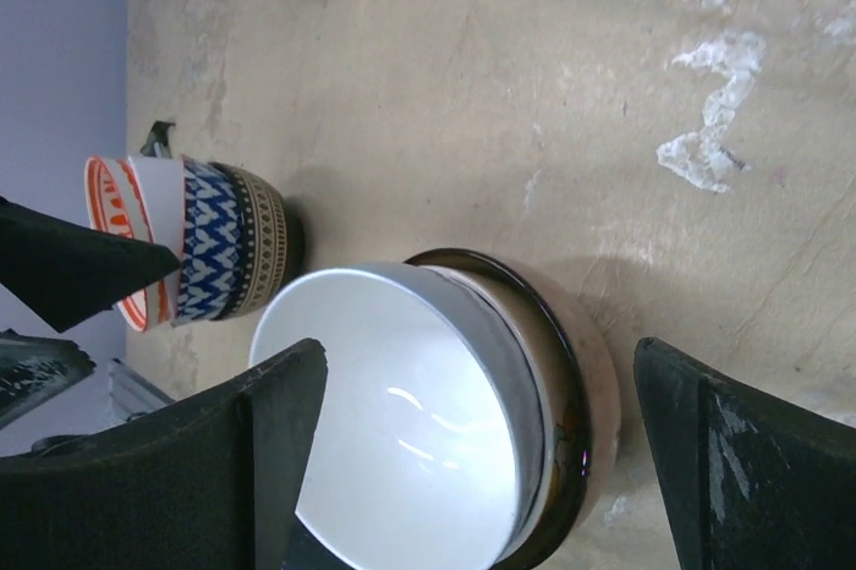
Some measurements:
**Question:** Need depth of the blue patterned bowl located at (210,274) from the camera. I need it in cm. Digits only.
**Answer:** 32.6

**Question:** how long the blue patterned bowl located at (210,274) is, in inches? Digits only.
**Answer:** 3.8

